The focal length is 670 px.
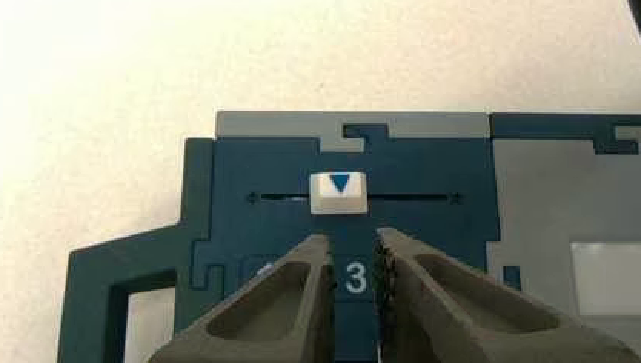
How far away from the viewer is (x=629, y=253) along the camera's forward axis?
230 mm

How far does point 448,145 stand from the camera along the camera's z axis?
0.236m

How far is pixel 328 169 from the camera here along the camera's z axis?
0.232 metres

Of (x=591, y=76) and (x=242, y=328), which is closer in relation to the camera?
(x=242, y=328)

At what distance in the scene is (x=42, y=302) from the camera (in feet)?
0.986

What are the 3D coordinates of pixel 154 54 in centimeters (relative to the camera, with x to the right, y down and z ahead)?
(-8.5, -6.5, 33.5)

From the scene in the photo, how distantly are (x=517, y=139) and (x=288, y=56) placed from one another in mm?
140

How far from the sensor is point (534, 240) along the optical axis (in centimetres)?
22.9

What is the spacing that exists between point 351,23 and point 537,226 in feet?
0.526

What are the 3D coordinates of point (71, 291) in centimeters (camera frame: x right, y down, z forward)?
(-8.1, 3.6, 21.8)

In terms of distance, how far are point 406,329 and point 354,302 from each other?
0.334ft

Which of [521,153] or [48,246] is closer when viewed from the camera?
[521,153]

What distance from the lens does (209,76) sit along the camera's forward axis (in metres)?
0.333

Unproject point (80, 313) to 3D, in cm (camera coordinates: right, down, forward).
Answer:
(-7.8, 4.2, 21.6)

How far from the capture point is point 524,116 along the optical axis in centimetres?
24.1

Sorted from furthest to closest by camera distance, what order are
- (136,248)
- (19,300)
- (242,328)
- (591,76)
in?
(591,76) → (19,300) → (136,248) → (242,328)

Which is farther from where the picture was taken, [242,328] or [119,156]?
[119,156]

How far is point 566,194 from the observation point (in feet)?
0.767

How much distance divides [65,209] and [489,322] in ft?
0.850

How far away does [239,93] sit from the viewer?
331 millimetres

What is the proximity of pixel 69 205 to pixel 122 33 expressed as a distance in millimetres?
92

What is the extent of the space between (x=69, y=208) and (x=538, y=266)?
8.28 inches

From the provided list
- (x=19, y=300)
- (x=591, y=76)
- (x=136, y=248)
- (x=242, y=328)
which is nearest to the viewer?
(x=242, y=328)
